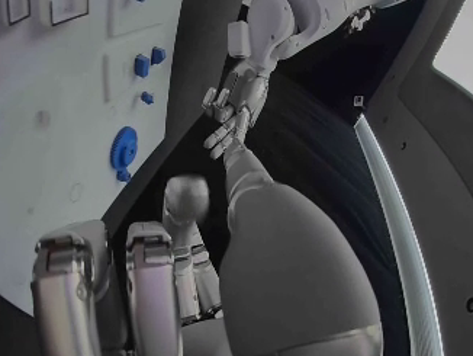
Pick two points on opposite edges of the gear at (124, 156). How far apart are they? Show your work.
Real size ≈ 7.9 cm
Edge pixels: (124, 128), (124, 182)
Apparent size = 182 - 128 = 54 px
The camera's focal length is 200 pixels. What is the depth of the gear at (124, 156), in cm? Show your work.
Distance = focal length · real size / apparent size = 200 · 7.9 / 54 = 29.3 cm
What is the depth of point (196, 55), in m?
0.453
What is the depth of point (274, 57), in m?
0.326
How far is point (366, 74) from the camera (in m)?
2.257
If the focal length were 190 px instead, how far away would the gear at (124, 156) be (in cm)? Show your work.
Distance = focal length · real size / apparent size = 190 · 7.9 / 54 = 27.8 cm
